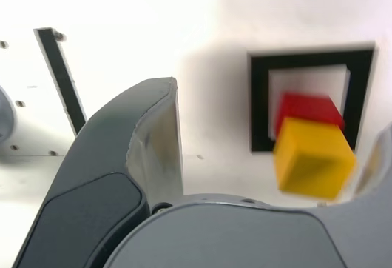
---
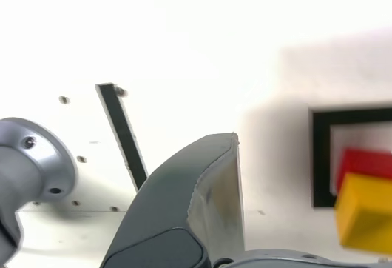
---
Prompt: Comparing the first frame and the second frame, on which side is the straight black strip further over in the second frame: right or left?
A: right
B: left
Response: A

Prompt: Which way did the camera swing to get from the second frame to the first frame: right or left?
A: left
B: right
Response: B

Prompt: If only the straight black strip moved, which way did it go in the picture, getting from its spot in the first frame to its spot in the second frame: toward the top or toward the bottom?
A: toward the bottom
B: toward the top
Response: A

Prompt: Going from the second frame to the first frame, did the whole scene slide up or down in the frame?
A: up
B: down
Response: A

